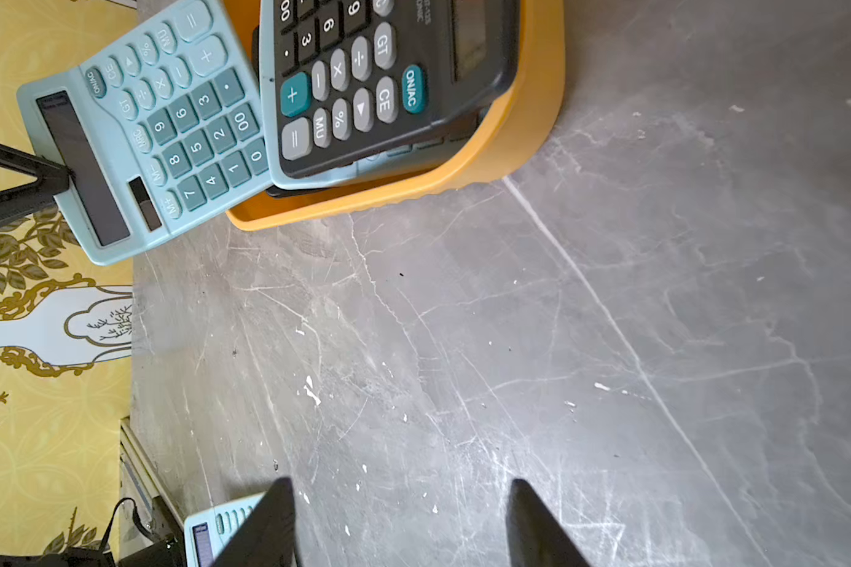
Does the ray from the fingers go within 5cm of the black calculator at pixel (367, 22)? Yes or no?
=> no
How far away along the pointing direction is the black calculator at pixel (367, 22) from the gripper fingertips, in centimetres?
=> 14.7cm
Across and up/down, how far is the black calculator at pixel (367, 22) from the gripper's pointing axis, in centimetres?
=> 1.3cm to the left; 9.5cm up
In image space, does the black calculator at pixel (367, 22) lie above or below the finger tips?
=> above
